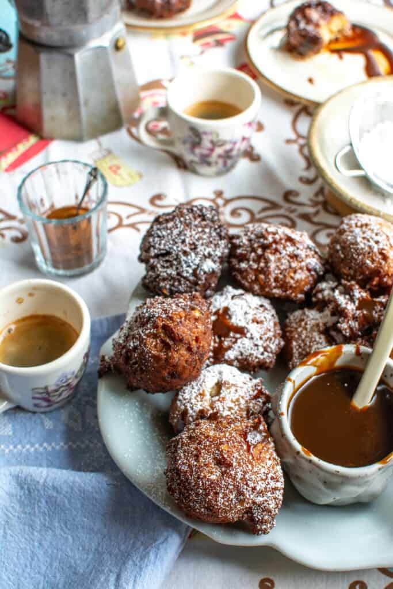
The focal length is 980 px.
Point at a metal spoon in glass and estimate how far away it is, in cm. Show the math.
Location: (88, 186)
Edge pixels: (75, 215), (95, 167)
Size in pixels = sqrt((95 - 75)**2 + (215 - 167)**2) = 52 px
Real size ~ 3.6 cm
Distance from the camera = focal length * real size / size in pixels = 980 * 3.6 / 52 = 67.8 cm
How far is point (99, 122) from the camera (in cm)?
74.4
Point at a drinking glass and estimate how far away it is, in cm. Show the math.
Location: (68, 232)
Edge pixels: (54, 162), (75, 275)
Size in pixels = sqrt((75 - 54)**2 + (275 - 162)**2) = 115 px
Real size ~ 7.8 cm
Distance from the camera = focal length * real size / size in pixels = 980 * 7.8 / 115 = 66.5 cm
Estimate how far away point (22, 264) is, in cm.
67.0
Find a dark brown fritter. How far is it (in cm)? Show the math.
Location: (225, 472)
Edge pixels: (170, 440), (279, 504)
Size in pixels = sqrt((279 - 170)**2 + (504 - 440)**2) = 126 px
Real size ~ 6.7 cm
Distance from the camera = focal length * real size / size in pixels = 980 * 6.7 / 126 = 52.1 cm
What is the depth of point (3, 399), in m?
0.578
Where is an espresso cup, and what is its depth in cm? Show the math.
Location: (205, 132)
Edge pixels: (160, 149), (256, 84)
Size in pixels = sqrt((256 - 160)**2 + (149 - 84)**2) = 116 px
Real size ~ 8.5 cm
Distance from the camera = focal length * real size / size in pixels = 980 * 8.5 / 116 = 71.8 cm
